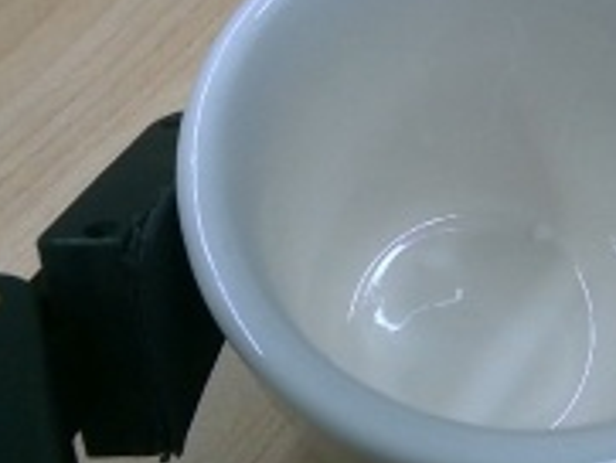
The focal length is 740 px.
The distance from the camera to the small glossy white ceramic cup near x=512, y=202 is 11.2 cm.
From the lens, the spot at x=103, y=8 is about 17.1 cm away.
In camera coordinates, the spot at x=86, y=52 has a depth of 16.6 cm.
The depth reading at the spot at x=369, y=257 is 11.6 cm.
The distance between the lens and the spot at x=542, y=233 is 11.3 cm.
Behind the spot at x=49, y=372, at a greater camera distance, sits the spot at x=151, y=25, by 9.7 cm.
